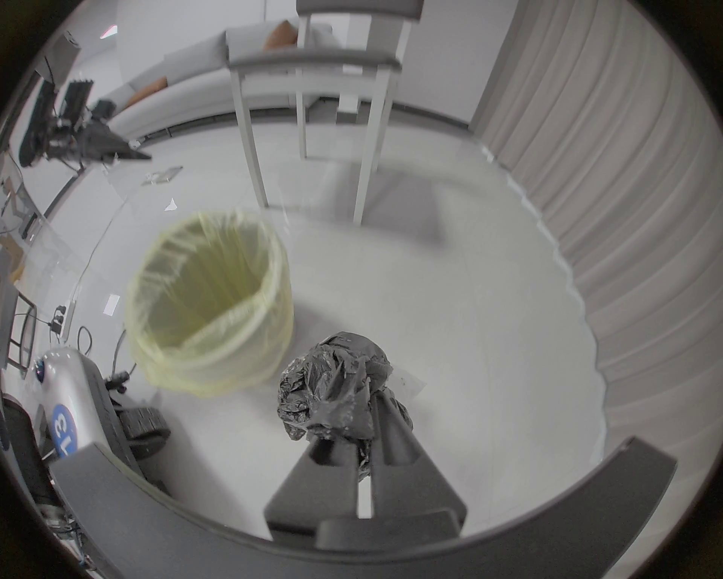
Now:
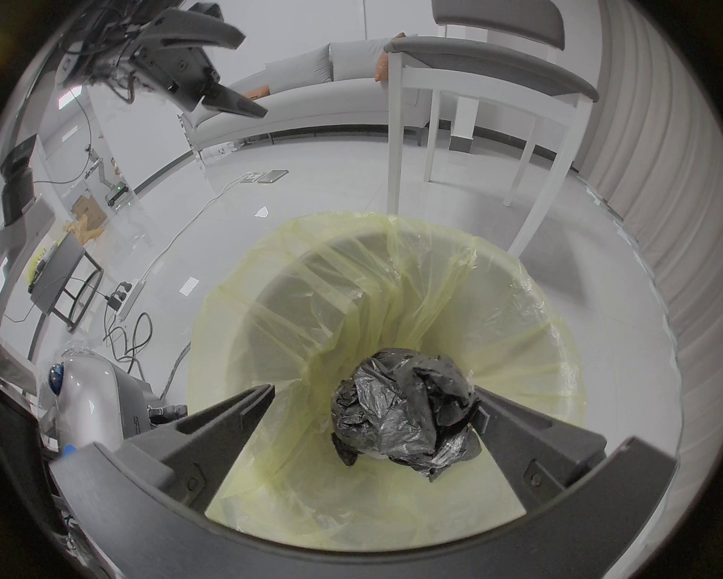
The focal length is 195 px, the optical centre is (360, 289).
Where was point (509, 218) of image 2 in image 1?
[374, 182]
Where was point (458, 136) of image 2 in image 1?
[342, 111]
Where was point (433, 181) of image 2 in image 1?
[309, 157]
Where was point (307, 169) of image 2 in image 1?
[200, 162]
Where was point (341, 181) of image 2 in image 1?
[228, 169]
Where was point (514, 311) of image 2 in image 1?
[262, 247]
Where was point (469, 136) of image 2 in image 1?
[353, 109]
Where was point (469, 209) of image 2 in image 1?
[337, 178]
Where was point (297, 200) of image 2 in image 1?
[189, 195]
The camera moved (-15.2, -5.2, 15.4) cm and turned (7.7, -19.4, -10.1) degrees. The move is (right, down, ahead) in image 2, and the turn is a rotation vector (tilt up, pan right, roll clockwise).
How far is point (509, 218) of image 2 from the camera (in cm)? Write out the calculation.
Same point in image 1: (374, 182)
Lens distortion: too large to triangulate
Estimated depth ~ 55.7 cm
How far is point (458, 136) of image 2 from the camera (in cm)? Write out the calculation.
Same point in image 1: (342, 111)
Lens distortion: too large to triangulate
Estimated depth ~ 91.7 cm
